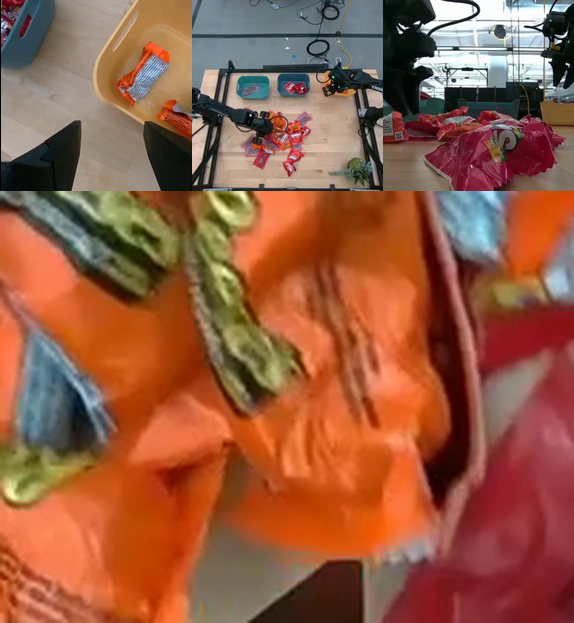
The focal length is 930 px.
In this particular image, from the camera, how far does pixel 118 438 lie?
0.13 m

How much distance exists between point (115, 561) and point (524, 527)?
0.184ft

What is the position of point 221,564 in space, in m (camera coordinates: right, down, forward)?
(-0.010, 0.024, 0.143)

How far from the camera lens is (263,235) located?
0.381 feet

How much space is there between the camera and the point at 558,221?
0.12m

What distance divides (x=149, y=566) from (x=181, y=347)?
0.03 m

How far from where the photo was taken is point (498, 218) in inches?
4.71

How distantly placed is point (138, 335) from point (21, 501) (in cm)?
2.6

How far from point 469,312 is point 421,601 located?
0.04 m

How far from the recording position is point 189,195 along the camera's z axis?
12.8 centimetres

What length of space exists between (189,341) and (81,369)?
15 millimetres

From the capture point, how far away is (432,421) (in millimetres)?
122

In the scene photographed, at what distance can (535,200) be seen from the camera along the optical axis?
0.12 m

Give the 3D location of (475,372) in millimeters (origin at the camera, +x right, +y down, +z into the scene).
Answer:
(27, -5, 129)

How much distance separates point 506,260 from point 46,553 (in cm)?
7.0

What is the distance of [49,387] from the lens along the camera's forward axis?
0.14 m

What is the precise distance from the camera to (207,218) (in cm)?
11.8

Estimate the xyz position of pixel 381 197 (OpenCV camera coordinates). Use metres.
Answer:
(0.012, -0.027, 0.120)
